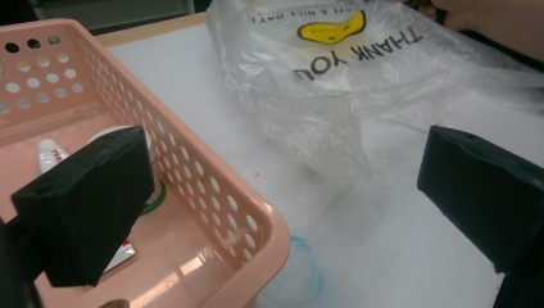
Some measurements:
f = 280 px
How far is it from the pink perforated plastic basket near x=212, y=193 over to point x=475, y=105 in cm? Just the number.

32.9

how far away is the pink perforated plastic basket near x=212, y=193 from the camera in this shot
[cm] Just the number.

15.4

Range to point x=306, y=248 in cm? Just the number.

19.7

